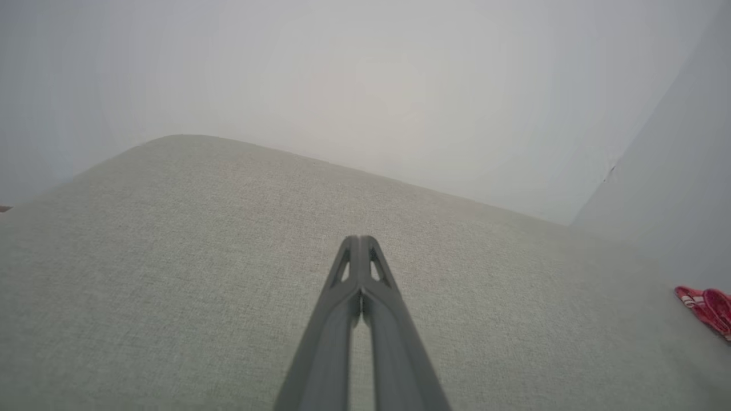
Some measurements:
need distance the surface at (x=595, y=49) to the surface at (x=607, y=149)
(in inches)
10.0in.

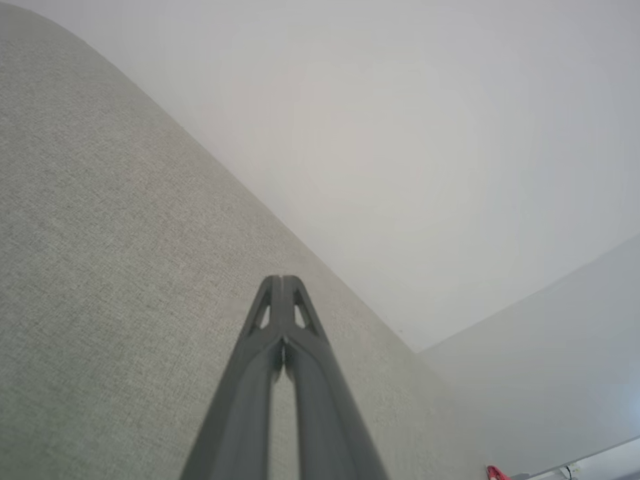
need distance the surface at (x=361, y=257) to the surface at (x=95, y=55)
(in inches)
22.5in.

